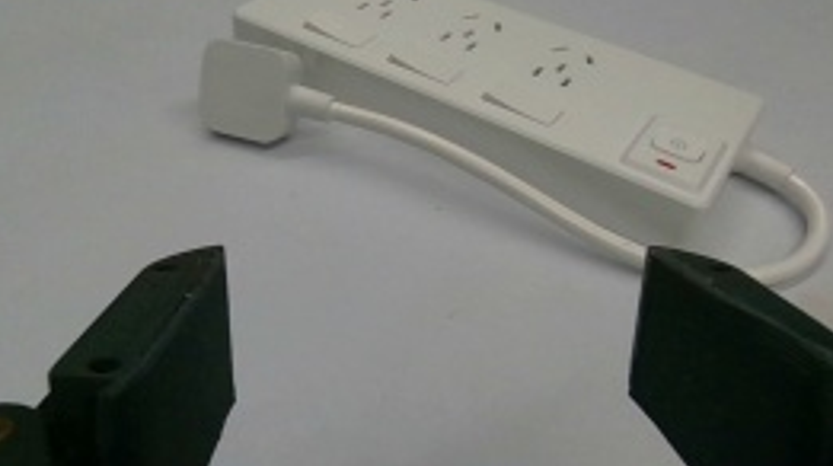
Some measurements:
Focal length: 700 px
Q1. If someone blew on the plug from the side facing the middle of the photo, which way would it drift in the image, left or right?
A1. left

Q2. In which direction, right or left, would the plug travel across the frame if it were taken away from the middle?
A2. left

